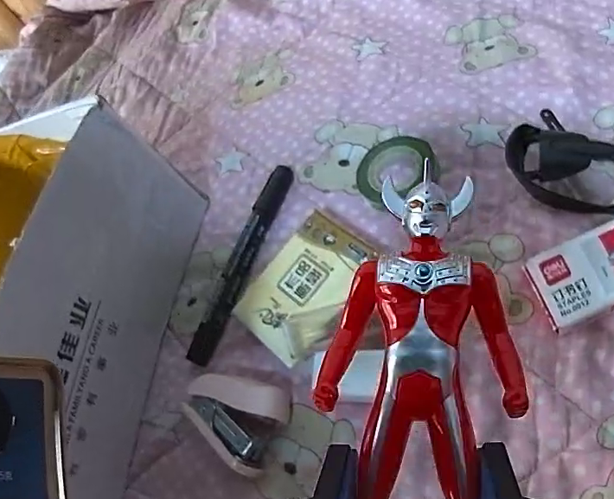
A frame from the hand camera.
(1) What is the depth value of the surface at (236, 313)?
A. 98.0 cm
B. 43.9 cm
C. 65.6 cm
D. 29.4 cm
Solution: D.
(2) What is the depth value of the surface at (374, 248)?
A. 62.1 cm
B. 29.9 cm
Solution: B.
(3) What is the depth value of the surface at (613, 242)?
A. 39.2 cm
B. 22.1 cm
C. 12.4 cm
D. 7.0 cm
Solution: B.
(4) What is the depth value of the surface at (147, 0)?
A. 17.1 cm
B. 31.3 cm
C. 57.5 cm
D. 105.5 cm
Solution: C.
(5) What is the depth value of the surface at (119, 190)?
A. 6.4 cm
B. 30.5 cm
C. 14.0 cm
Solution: B.
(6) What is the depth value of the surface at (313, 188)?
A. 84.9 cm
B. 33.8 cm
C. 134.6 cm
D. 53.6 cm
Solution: B.
